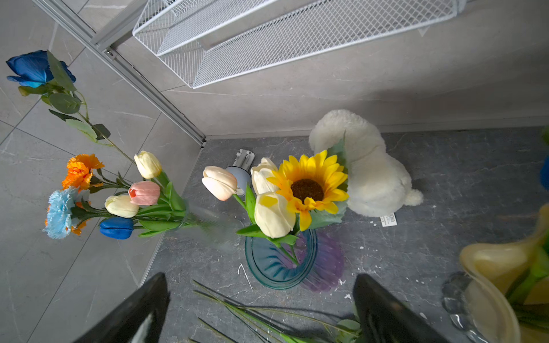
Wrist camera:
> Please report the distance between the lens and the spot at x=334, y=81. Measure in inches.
Depth: 16.7 in.
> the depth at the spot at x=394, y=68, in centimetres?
36.1 cm.
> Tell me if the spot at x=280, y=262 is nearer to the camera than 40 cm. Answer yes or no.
Yes.
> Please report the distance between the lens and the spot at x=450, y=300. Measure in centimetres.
I'd say 30.3 cm.
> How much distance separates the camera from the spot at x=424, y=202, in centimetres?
37.4 cm or so.
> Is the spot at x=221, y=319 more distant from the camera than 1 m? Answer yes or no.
No.
